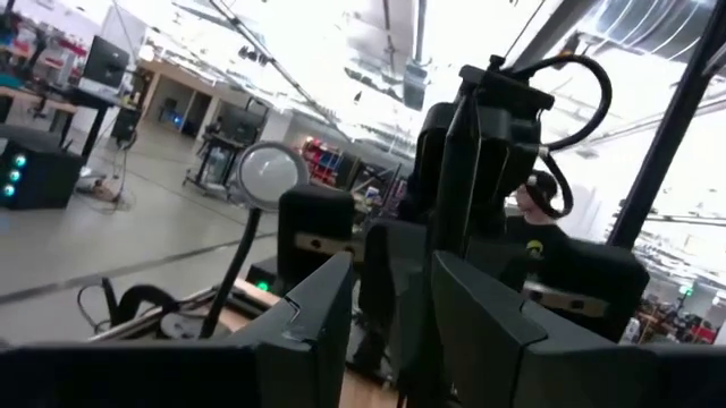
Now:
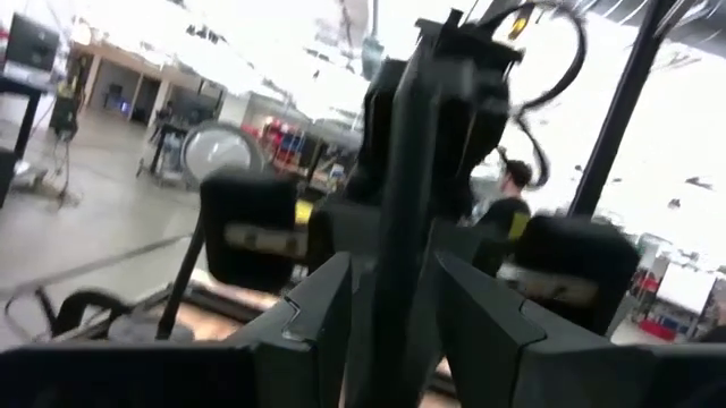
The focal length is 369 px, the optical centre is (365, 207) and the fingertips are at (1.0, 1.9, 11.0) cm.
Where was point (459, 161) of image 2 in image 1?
[494, 191]
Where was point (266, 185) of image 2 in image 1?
[330, 200]
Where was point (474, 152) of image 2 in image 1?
[506, 184]
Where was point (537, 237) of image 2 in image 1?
[558, 258]
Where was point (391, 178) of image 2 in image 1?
[439, 203]
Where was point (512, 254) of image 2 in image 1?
[535, 272]
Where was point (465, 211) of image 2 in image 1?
[498, 232]
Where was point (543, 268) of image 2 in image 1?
[562, 285]
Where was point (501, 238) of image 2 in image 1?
[528, 257]
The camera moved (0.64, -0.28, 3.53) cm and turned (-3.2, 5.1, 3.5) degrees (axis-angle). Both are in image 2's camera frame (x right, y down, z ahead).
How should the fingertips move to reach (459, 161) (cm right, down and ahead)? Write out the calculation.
In image 1: (494, 191)
Lens distortion: small
With the camera's turn undone = (494, 191) rotated by (3.2, -5.1, -3.5) degrees = (457, 164)
Disparity in y = 164 − 161 = 3 px, too small to triangulate
Depth by eye ≈ 16.3 cm
Right of the camera = (x − centre x) × depth / focal length = (459 − 365) × 16.3 / 369 = 4.2 cm
Down from the camera = (y − centre y) × depth / focal length = (161 − 207) × 16.3 / 369 = -2.0 cm
From the fingertips = (right, down, depth) − fingertips = (4.2, -2.0, 16.3) − (1.0, 1.9, 11.0) = (3.2, -3.9, 5.3) cm
Between the fingers? no
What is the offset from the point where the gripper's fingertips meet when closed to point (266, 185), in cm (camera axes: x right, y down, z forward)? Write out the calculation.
In image 1: (330, 200)
Lens distortion: small
With the camera's turn undone = (330, 200) rotated by (3.2, -5.1, -3.5) degrees = (295, 182)
Disparity in x = 295 − 266 = 29 px
Pixels from centre = 295 − 365 = -70 px
Depth = (focal length × move right − pixels from centre × move ahead) / disparity = (369 × 0.64 − (-70) × 3.53) / 29 = (236.16 − (-247.1)) / 29 = 483.26 / 29 = 16.7 cm
Right of the camera = (x − centre x) × depth / focal length = (266 − 365) × 16.7 / 369 = -4.5 cm
Down from the camera = (y − centre y) × depth / focal length = (185 − 207) × 16.7 / 369 = -1.0 cm
From the fingertips = (right, down, depth) − fingertips = (-4.5, -1.0, 16.7) − (1.0, 1.9, 11.0) = (-5.5, -2.9, 5.7) cm
Between the fingers? no
